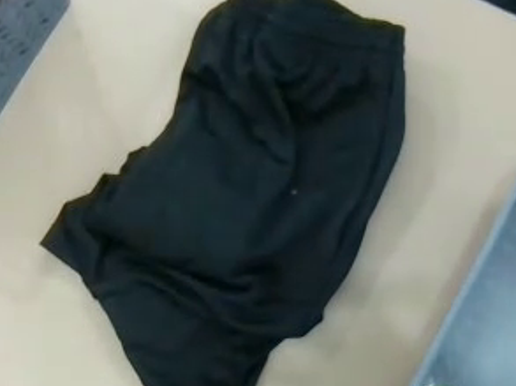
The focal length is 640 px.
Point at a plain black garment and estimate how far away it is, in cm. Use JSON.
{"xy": [215, 249], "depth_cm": 49.1}
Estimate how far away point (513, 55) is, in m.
0.519
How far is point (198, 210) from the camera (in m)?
0.500
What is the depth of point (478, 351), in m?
0.490
